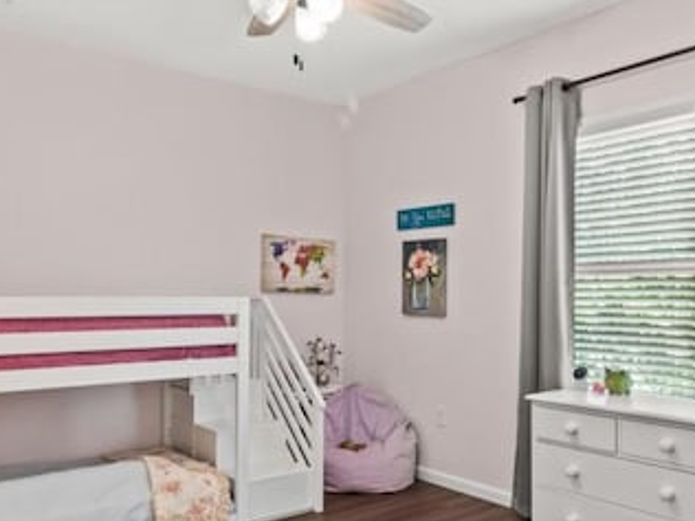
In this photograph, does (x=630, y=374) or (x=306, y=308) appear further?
(x=306, y=308)

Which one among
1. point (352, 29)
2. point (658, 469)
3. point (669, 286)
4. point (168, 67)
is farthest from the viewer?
point (168, 67)

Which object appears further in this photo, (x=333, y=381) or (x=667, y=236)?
(x=333, y=381)

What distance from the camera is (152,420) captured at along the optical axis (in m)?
4.48

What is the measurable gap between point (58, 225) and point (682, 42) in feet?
12.2

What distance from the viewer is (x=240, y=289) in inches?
195

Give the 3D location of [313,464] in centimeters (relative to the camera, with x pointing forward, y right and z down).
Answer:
(403, -20, 127)

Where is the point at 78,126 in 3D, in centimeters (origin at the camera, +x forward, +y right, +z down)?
(443, -167, -83)

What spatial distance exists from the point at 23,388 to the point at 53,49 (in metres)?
2.21

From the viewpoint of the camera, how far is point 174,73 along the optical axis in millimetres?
4781

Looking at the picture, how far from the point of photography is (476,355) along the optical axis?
168 inches

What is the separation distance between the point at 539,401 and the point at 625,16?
81.9 inches

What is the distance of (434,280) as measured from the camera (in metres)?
4.59

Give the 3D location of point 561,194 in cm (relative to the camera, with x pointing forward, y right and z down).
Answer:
(367, 122, -37)

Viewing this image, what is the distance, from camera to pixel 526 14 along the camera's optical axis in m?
3.70

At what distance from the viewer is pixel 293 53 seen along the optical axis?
4402 mm

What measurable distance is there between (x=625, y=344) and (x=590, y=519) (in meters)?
0.99

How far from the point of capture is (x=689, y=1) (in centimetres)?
320

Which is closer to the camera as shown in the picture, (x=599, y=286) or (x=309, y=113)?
(x=599, y=286)

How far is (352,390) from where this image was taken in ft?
16.2

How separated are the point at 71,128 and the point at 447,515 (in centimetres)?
334

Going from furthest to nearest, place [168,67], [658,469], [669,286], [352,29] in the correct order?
1. [168,67]
2. [352,29]
3. [669,286]
4. [658,469]

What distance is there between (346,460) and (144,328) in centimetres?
163
